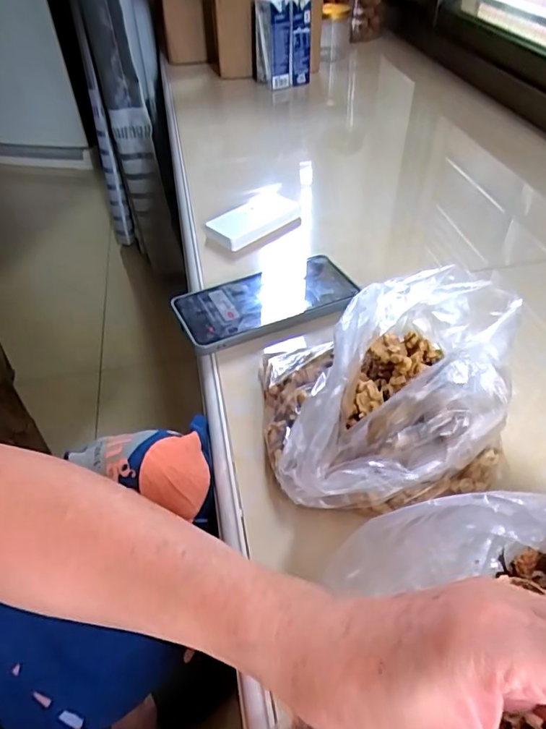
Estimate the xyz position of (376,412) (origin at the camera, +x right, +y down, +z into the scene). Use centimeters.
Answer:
(6.4, 2.9, 31.2)

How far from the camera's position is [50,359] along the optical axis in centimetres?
158.4

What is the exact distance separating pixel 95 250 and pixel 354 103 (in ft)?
2.80

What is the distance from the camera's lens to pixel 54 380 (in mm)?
1584

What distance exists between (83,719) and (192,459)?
0.18 metres

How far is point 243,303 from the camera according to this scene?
17.83 inches

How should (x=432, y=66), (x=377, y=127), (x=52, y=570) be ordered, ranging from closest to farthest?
1. (x=52, y=570)
2. (x=432, y=66)
3. (x=377, y=127)

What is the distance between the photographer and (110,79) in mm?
882

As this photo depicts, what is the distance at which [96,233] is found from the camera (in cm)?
155.2

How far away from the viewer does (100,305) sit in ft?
4.98

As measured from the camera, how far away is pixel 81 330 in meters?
1.56

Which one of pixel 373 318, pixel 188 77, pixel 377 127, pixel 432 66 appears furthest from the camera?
pixel 377 127

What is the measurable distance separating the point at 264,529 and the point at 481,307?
0.706ft

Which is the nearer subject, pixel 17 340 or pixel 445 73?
pixel 445 73

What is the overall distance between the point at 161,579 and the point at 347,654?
8.6cm

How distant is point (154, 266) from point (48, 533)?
107.8 centimetres

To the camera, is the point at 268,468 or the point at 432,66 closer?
the point at 268,468

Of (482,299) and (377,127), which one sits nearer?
(482,299)

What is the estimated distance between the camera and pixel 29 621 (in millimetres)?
307

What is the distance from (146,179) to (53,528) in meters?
0.92

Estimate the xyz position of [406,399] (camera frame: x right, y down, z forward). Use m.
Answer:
(0.081, 0.021, 0.309)

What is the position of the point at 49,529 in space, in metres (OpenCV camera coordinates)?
(-0.108, 0.080, 0.246)

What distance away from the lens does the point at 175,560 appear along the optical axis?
0.739ft
